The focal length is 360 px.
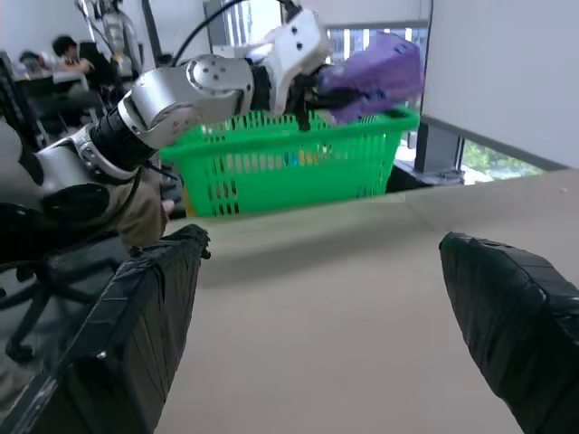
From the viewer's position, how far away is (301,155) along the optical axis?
532 millimetres

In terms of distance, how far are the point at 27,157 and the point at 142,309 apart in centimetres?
34.2

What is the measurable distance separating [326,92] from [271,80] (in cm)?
5.8

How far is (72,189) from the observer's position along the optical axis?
344 mm

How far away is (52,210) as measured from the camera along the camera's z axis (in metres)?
0.341

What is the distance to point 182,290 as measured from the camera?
0.273 feet

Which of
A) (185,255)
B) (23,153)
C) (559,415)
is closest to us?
(559,415)

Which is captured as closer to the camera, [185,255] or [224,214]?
[185,255]

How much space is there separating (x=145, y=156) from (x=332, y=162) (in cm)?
28.6

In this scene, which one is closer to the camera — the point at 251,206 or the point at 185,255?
the point at 185,255

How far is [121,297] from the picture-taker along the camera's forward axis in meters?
0.063

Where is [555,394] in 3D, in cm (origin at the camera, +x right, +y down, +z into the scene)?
(4.7, 3.1, 6.2)

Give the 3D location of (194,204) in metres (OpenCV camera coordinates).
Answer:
(-0.137, -0.018, 0.541)

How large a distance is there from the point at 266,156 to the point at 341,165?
122 mm

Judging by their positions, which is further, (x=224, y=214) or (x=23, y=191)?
(x=224, y=214)

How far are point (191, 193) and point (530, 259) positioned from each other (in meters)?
0.495

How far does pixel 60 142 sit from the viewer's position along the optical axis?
0.363 meters

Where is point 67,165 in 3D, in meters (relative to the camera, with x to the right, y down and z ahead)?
(-0.212, -0.050, 0.346)

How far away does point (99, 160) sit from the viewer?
35.4 centimetres

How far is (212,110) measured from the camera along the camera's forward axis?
340 millimetres

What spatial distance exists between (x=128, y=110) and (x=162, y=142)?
4.2 cm

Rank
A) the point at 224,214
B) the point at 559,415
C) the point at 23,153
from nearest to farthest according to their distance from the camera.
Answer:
1. the point at 559,415
2. the point at 23,153
3. the point at 224,214

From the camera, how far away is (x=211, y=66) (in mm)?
333
